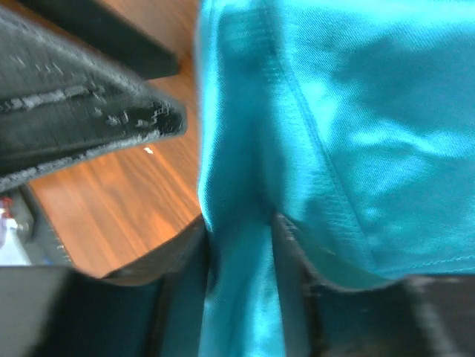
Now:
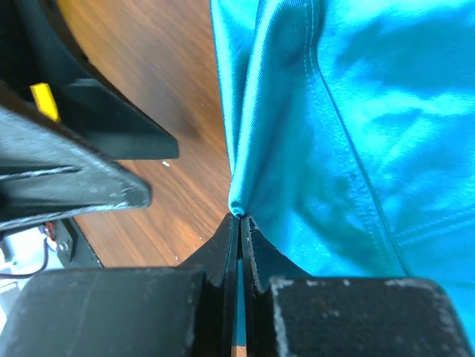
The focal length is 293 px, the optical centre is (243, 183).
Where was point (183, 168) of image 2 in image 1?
[169, 159]
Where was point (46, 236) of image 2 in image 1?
[5, 212]
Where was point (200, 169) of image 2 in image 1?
[189, 163]
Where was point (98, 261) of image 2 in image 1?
[61, 246]
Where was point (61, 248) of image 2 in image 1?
[21, 227]
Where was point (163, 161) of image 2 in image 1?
[147, 148]
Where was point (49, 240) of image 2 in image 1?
[7, 216]
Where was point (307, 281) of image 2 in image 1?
on the gripper
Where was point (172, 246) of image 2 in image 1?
[148, 244]
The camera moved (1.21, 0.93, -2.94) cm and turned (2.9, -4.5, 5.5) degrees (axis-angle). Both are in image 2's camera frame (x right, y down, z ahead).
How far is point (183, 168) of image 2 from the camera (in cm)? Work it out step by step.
Same point in image 1: (169, 159)
Lens distortion: small
Corrected for the turn = (169, 159) rotated by (-2.9, 4.5, -5.5) degrees = (192, 180)
Shift in y = 180 - 168 = 12 px
Pixels from centre = 180 - 183 = -3 px
Depth = (focal length × move down - pixels from centre × move ahead) / shift = (293 × 0.93 - (-3) × (-2.94)) / 12 = (272.49 - 8.82) / 12 = 263.67 / 12 = 22.0 cm
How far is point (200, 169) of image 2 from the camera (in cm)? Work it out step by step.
Same point in image 1: (189, 163)
Lens distortion: small
Corrected for the turn = (189, 163) rotated by (-2.9, 4.5, -5.5) degrees = (212, 182)
Shift in y = 182 - 169 = 13 px
Pixels from centre = 182 - 183 = -1 px
Depth = (focal length × move down - pixels from centre × move ahead) / shift = (293 × 0.93 - (-1) × (-2.94)) / 13 = (272.49 - 2.94) / 13 = 269.55 / 13 = 20.7 cm
